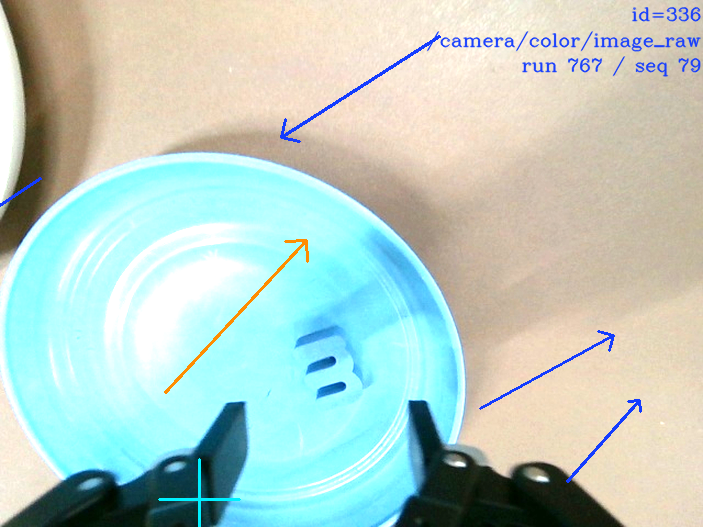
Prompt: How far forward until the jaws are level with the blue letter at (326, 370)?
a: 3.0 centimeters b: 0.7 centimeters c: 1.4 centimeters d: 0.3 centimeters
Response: a

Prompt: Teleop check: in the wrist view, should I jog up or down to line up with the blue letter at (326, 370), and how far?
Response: up 0.9 centimeters

